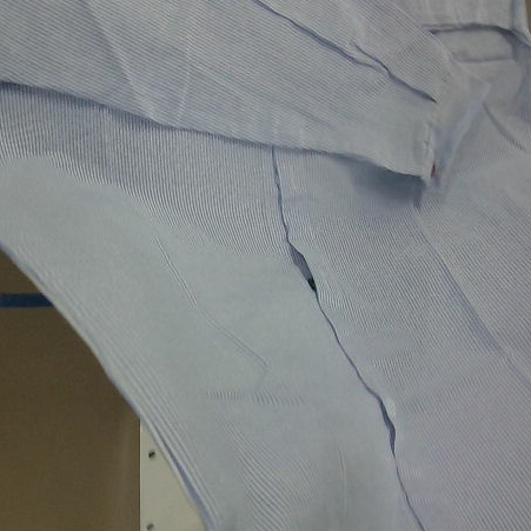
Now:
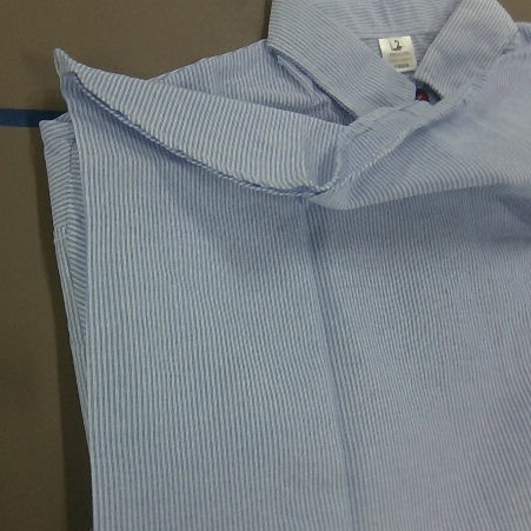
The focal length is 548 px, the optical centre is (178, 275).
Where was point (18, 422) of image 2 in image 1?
out of view
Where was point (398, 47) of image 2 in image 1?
out of view
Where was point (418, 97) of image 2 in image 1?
out of view
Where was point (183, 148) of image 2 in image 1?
out of view
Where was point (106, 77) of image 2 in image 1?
out of view
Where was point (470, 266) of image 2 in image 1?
out of view
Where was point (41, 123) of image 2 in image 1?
out of view
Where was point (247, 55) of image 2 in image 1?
out of view
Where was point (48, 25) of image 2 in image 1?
out of view
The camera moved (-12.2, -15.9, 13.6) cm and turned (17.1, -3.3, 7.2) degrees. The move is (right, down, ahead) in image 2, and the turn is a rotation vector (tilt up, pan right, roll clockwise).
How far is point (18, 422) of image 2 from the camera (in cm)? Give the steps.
In image 1: out of view, so can't triangulate
Depth by eye ~ 25.8 cm
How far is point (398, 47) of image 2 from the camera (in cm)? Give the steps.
In image 1: out of view, so can't triangulate
Depth by eye ~ 35.7 cm
